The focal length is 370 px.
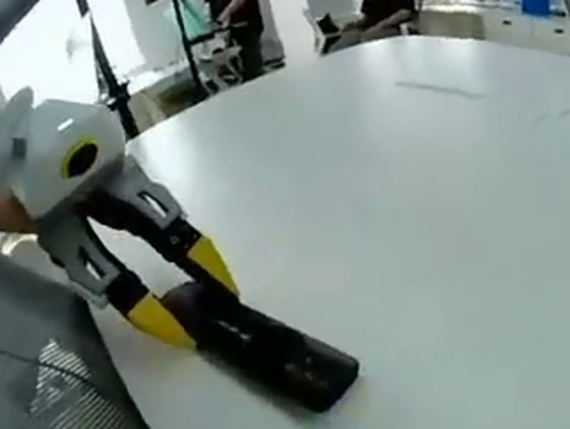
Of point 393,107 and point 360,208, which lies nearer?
point 360,208

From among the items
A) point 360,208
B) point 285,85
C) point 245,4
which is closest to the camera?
point 360,208

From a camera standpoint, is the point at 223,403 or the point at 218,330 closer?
the point at 223,403

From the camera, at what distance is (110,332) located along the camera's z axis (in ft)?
0.878

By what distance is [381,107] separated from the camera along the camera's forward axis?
1.673 ft

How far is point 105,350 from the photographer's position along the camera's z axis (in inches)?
10.24

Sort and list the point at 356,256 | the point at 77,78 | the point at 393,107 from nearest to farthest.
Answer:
the point at 356,256 < the point at 393,107 < the point at 77,78

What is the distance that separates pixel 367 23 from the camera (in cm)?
257.2

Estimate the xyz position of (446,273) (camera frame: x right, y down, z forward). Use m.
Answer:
(0.102, 0.035, 0.219)

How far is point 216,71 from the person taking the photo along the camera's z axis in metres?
2.226

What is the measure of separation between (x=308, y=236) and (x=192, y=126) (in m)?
0.491

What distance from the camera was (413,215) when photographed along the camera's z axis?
0.280 metres

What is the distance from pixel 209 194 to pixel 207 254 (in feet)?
0.576

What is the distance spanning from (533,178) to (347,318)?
0.225 metres

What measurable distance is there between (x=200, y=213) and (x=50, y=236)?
181 millimetres

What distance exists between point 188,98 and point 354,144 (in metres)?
2.211

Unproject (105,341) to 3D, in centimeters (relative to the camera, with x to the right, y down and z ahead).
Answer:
(-14.6, 8.9, 26.0)

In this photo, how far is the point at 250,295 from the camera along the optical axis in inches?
9.99

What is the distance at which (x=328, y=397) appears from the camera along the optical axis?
0.519 feet

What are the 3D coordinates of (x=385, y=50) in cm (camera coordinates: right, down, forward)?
(24.0, -45.5, 91.7)

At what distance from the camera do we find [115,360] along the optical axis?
239mm

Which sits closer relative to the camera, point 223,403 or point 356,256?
point 223,403

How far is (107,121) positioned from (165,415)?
0.573 ft
